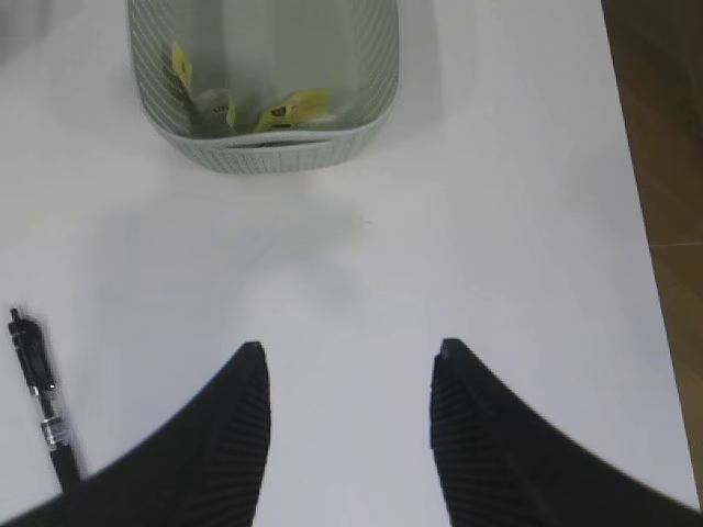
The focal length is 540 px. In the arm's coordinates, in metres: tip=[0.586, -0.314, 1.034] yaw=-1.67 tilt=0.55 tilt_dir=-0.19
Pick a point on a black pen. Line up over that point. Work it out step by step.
Black pen: pixel (25, 332)
Where the gripper would land: (320, 324)
Gap right in the picture: about -0.186 m
Gap up in the picture: about -0.002 m
Picture right, in the arm's axes = (cos(yaw), sin(yaw)) = (cos(-1.67), sin(-1.67)) = (-0.099, -0.995)
Picture up, in the arm's axes = (-sin(yaw), cos(yaw)) = (0.995, -0.099)
Move = gap right * picture right + gap up * picture up = -0.186 * (-0.099, -0.995) + (-0.002) * (0.995, -0.099) = (0.016, 0.185) m
Goal = tip + move = (0.586, -0.314) + (0.016, 0.185) = (0.602, -0.129) m
Length of the move = sqrt(0.016^2 + 0.185^2) = 0.186 m
Lined up to begin with (within 0.02 m)? 0.186 >= 0.02, so no
